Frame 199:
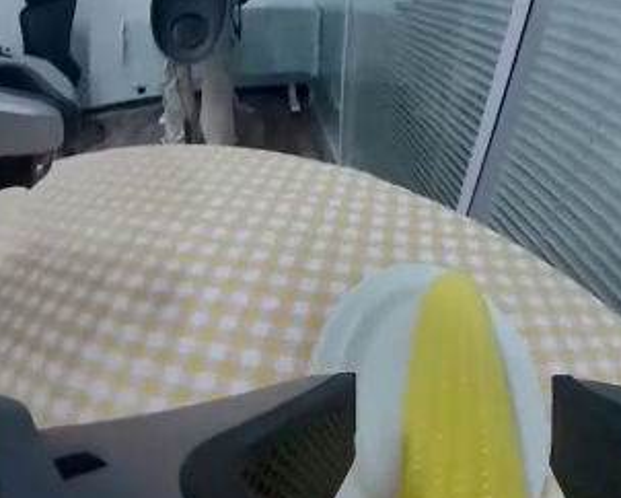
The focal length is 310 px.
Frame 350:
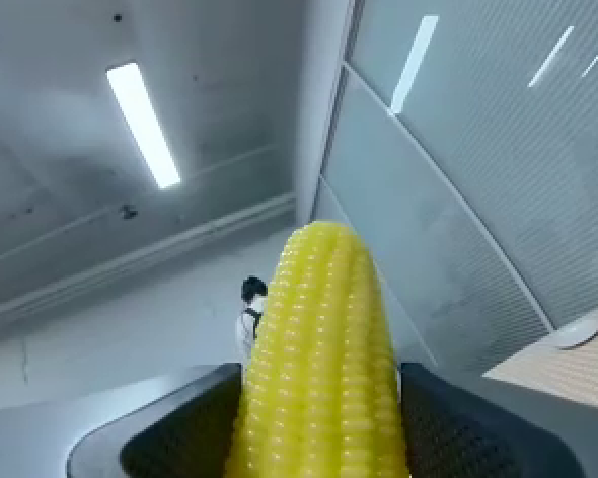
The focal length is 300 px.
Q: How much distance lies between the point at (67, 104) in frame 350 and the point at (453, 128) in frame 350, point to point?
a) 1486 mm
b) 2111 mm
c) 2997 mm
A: c) 2997 mm
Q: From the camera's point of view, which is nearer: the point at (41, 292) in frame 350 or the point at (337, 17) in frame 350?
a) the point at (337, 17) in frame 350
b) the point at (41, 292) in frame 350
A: a) the point at (337, 17) in frame 350
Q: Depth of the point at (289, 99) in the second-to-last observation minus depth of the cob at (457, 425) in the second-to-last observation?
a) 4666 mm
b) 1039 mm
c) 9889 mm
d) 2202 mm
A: d) 2202 mm
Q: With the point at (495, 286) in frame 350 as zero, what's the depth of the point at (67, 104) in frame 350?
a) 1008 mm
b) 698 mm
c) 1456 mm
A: a) 1008 mm
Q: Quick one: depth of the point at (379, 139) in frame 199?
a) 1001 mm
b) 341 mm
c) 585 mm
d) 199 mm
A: a) 1001 mm
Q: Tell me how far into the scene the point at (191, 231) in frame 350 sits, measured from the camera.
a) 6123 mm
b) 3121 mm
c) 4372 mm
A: b) 3121 mm
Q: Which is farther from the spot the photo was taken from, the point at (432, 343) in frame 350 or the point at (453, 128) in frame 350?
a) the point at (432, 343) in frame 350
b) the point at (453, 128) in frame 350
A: a) the point at (432, 343) in frame 350
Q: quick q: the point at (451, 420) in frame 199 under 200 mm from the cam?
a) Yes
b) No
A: a) Yes
